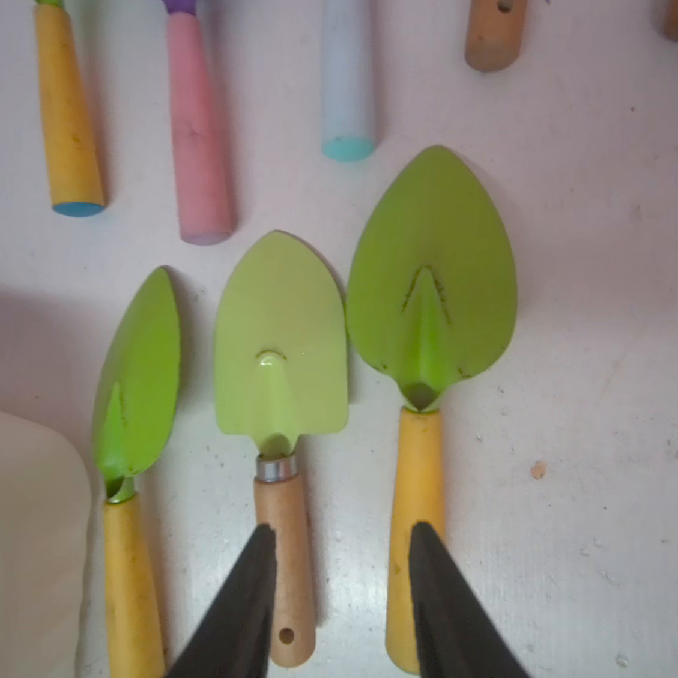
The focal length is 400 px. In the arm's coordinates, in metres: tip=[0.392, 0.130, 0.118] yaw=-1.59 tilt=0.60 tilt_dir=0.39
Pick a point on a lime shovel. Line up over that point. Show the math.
Lime shovel: at (433, 266)
Where the gripper would land: (391, 461)
Gap right in the picture ≈ 0.019 m
Gap up in the picture ≈ 0.077 m
Picture right, in the arm's axes = (cos(yaw), sin(yaw)) = (cos(-1.59), sin(-1.59)) = (-0.019, -1.000)
Picture up, in the arm's axes = (-sin(yaw), cos(yaw)) = (1.000, -0.019)
Move = gap right × picture right + gap up × picture up = 0.019 × (-0.019, -1.000) + 0.077 × (1.000, -0.019) = (0.077, -0.020) m
New position = tip + move = (0.392, 0.130) + (0.077, -0.020) = (0.469, 0.110) m
Length of the move = √(0.077² + (-0.020)²) = 0.080 m
Lined up before the move (within 0.02 m)? 0.080 ≥ 0.02, so no
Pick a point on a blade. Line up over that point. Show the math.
Blade: at (137, 388)
Where the gripper would land: (391, 461)
Gap right in the picture ≈ -0.128 m
Gap up in the picture ≈ 0.026 m
Picture right, in the arm's axes = (cos(yaw), sin(yaw)) = (cos(-1.59), sin(-1.59)) = (-0.019, -1.000)
Picture up, in the arm's axes = (-sin(yaw), cos(yaw)) = (1.000, -0.019)
Move = gap right × picture right + gap up × picture up = -0.128 × (-0.019, -1.000) + 0.026 × (1.000, -0.019) = (0.028, 0.128) m
New position = tip + move = (0.392, 0.130) + (0.028, 0.128) = (0.420, 0.258) m
Length of the move = √(0.028² + 0.128²) = 0.131 m
Lined up before the move (within 0.02 m)? 0.131 ≥ 0.02, so no
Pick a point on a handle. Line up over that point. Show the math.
Handle: at (129, 586)
Where the gripper would land: (391, 461)
Gap right in the picture ≈ -0.131 m
Gap up in the picture ≈ -0.066 m
Picture right, in the arm's axes = (cos(yaw), sin(yaw)) = (cos(-1.59), sin(-1.59)) = (-0.019, -1.000)
Picture up, in the arm's axes = (-sin(yaw), cos(yaw)) = (1.000, -0.019)
Move = gap right × picture right + gap up × picture up = -0.131 × (-0.019, -1.000) + (-0.066) × (1.000, -0.019) = (-0.064, 0.132) m
New position = tip + move = (0.392, 0.130) + (-0.064, 0.132) = (0.328, 0.262) m
Length of the move = √((-0.064)² + 0.132²) = 0.147 m
Lined up before the move (within 0.02 m)? 0.147 ≥ 0.02, so no
